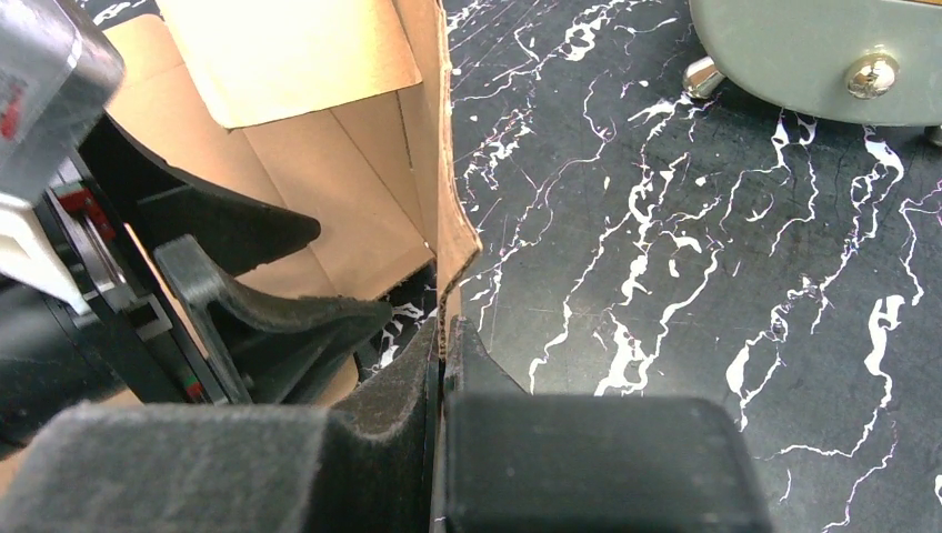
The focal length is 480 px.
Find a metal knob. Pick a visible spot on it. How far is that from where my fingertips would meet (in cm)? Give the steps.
Where the fingertips would meet: pixel (446, 328), depth: about 14.9 cm
Metal knob: pixel (874, 69), depth: about 25.4 cm
Forward = object depth - fingertip depth = 25.4 - 14.9 = 10.5 cm
Right of the fingertips: about 22.3 cm
Down from the fingertips: about -12.5 cm
Straight-line distance = sqrt(forward^2 + right^2 + down^2) = sqrt(10.5^2 + 22.3^2 + (-12.5)^2) = 27.6 cm
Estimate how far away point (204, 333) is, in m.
0.126
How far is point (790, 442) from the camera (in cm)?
23.2
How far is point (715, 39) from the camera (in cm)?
27.9
